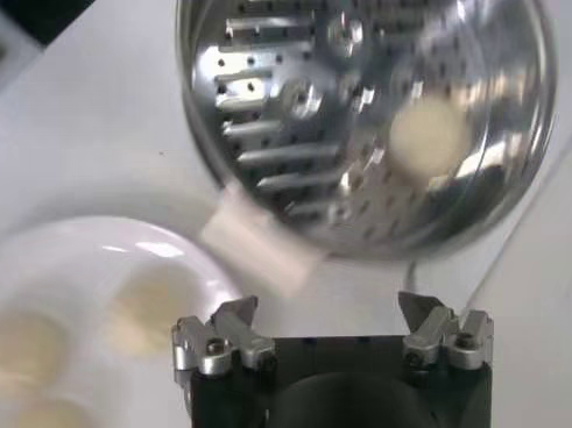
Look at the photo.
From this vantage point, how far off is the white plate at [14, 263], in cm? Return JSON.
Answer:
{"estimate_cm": 40.5}
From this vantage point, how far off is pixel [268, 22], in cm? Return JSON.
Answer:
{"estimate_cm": 33.3}
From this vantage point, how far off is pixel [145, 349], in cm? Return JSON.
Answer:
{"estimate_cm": 41.9}
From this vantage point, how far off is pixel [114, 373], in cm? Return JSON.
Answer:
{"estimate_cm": 43.3}
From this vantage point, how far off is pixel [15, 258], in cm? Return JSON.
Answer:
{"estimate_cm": 40.5}
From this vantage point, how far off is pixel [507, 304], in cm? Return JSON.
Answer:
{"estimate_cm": 52.7}
